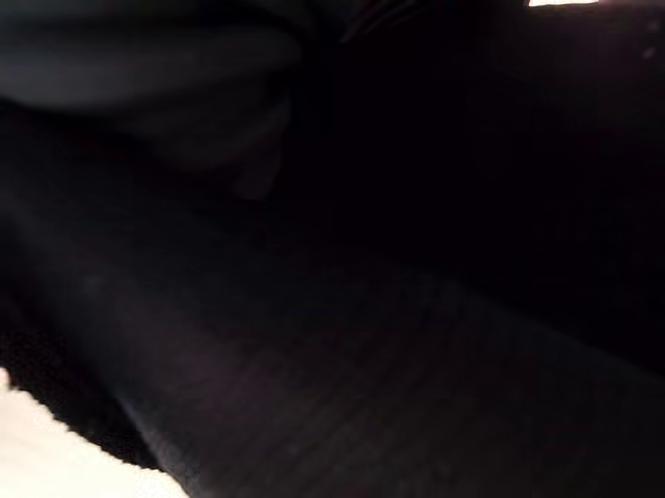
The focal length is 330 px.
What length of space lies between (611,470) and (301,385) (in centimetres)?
7.9

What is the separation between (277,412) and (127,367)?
2.7 cm

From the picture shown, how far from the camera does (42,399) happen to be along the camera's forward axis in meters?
0.055

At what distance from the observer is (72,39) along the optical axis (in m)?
0.042

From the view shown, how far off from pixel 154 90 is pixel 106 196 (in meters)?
0.020

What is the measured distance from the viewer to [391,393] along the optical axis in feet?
0.207

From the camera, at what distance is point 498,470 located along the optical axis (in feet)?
0.258

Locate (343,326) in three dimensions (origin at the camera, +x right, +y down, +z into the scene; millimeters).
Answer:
(5, 13, 70)

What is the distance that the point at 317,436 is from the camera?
4.9 centimetres

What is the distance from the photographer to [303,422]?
0.149 feet

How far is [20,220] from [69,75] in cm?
2.9

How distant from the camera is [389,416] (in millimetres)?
61

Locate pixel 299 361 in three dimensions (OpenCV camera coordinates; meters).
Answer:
(-0.004, 0.019, 0.065)

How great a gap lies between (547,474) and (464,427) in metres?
0.022

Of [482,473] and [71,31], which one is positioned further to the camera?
[482,473]

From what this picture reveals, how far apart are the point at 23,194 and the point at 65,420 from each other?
41 millimetres

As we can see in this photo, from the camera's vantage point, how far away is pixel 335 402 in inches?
2.45

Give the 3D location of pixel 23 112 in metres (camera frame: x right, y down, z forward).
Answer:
(-0.049, -0.025, 0.053)

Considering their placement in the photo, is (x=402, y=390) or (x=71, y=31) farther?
(x=402, y=390)

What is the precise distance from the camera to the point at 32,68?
44 mm

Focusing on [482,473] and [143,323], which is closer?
[143,323]
